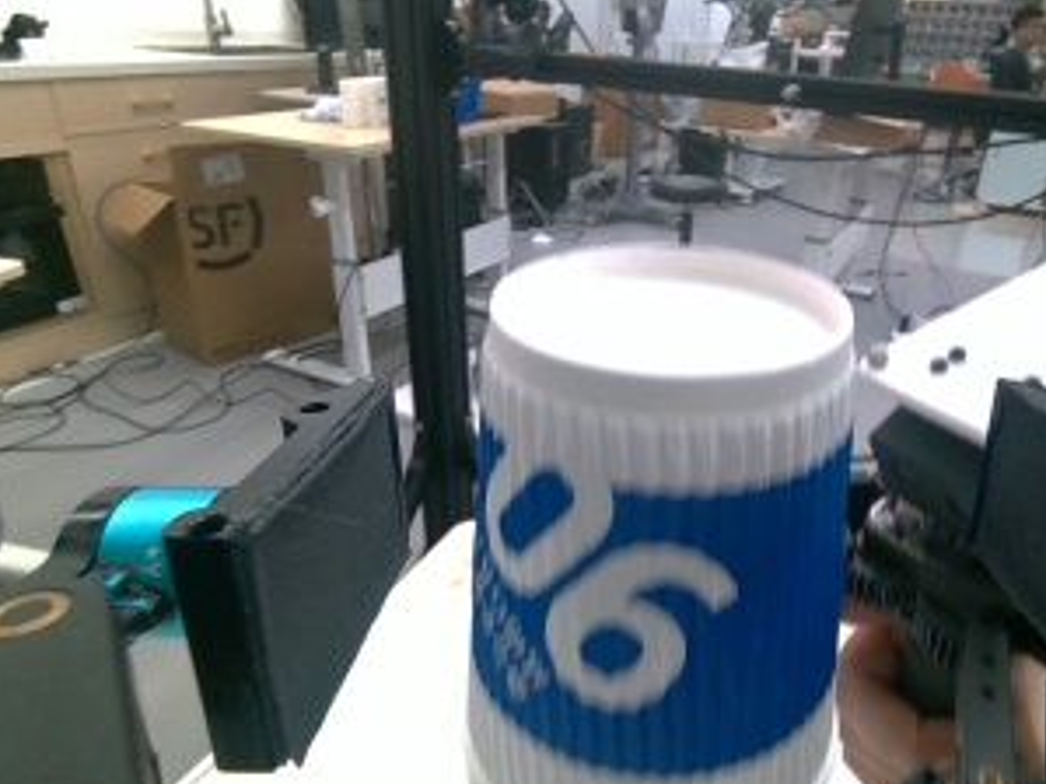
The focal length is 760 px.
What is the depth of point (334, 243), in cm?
208.2
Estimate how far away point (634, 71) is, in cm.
103.2
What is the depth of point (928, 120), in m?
0.91
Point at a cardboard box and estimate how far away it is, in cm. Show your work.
Location: (222, 232)
Edges: (200, 143), (237, 354)
Size in the image = sqrt((237 - 200)^2 + (354 - 143)^2) = 214 px
Physical size ≈ 64.5 cm
Depth = focal length * physical size / size in the image = 760 * 64.5 / 214 = 229.1 cm
